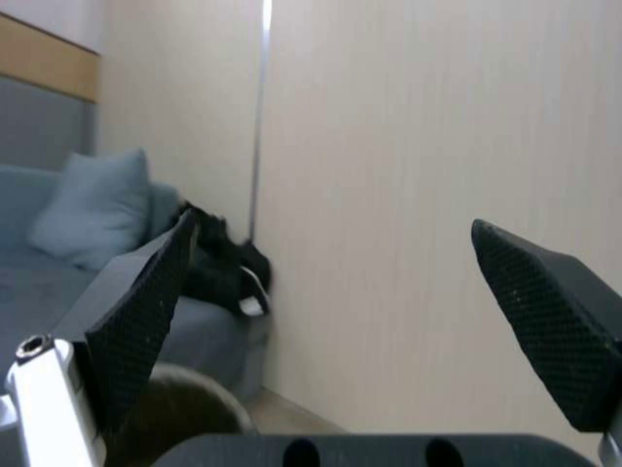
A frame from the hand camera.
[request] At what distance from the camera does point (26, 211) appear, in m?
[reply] 1.447 m.
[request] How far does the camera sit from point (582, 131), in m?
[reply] 0.727 m.
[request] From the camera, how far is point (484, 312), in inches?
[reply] 32.7 in.
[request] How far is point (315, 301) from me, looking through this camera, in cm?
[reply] 109.0 cm.
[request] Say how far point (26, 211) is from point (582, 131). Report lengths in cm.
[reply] 207.0 cm.
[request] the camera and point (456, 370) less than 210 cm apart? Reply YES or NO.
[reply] YES.
